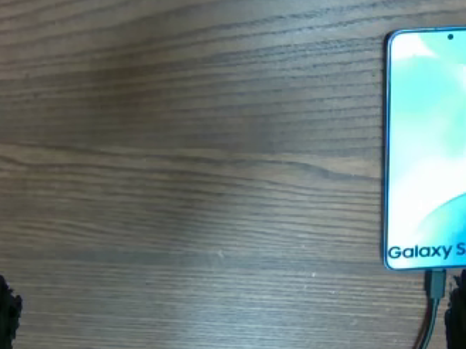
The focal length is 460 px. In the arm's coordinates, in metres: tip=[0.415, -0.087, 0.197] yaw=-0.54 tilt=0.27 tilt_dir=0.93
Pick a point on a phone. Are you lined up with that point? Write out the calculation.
Phone: pixel (449, 61)
Going straight down, the gripper lands at: (227, 131)
Gap right in the image ~ 0.134 m
Gap up in the image ~ 0.045 m
Image right, in the arm's axes = (cos(yaw), sin(yaw)) = (cos(-0.54), sin(-0.54)) = (0.858, -0.514)
Image up, in the arm's axes = (-sin(yaw), cos(yaw)) = (0.514, 0.858)
Move = gap right * image right + gap up * image up = 0.134 * (0.858, -0.514) + 0.045 * (0.514, 0.858) = (0.138, -0.030) m
New position = tip + move = (0.415, -0.087) + (0.138, -0.030) = (0.553, -0.117) m
Distance to move = sqrt(0.138**2 + (-0.030)**2) = 0.141 m
Lined up (within 0.02 m)? 0.141 >= 0.02, so no
